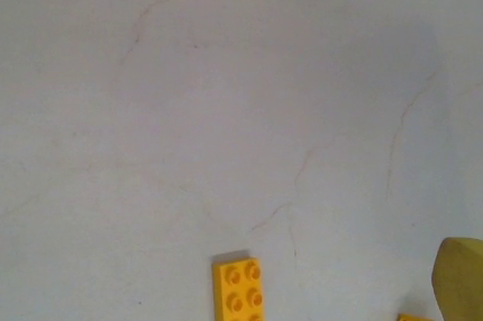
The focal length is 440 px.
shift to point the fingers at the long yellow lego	0.018m to the right, 0.166m down
